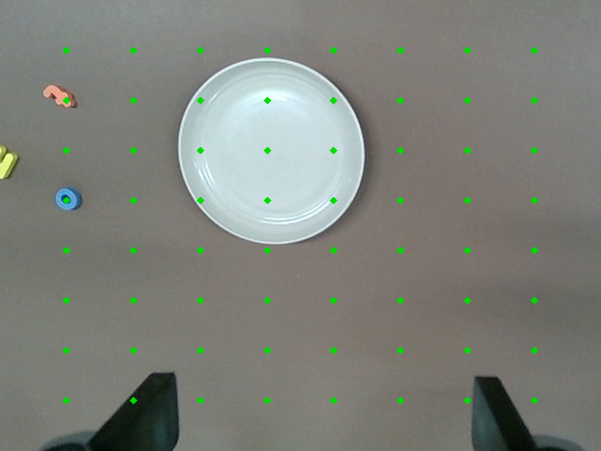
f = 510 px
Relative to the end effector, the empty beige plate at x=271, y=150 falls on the left.
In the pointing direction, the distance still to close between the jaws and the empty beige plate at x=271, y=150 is 40 cm.
